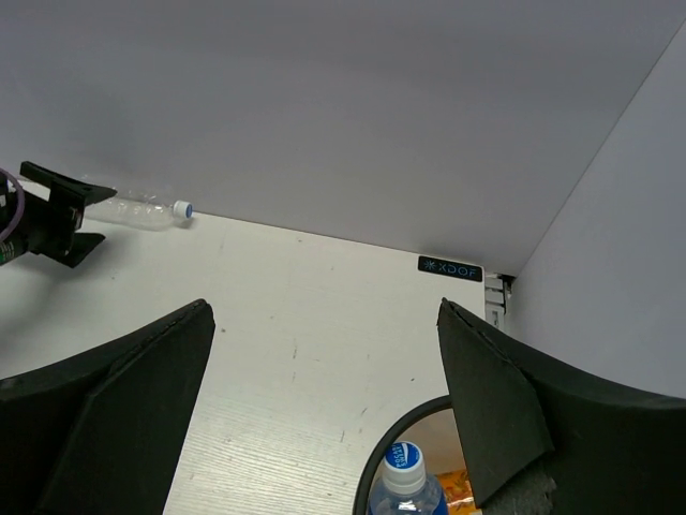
<question>Is the gap between the fingertips and the bottle near (403, 490) smaller than 5 inches? (Y/N)</question>
<answer>N.</answer>
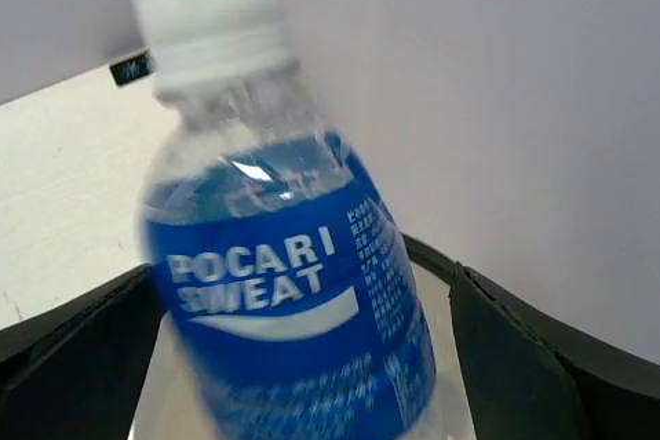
<question>Is the gap between the fingertips and the bottle near (283, 276) smaller than 1 inch? (Y/N)</question>
<answer>N.</answer>
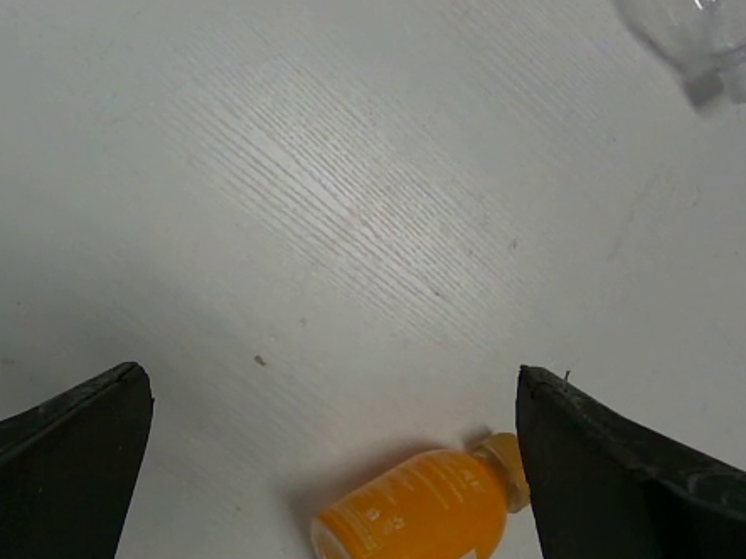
<question>Is the gap between the fingertips and the bottle near (398, 541) smaller than 3 inches? (Y/N)</question>
<answer>N.</answer>
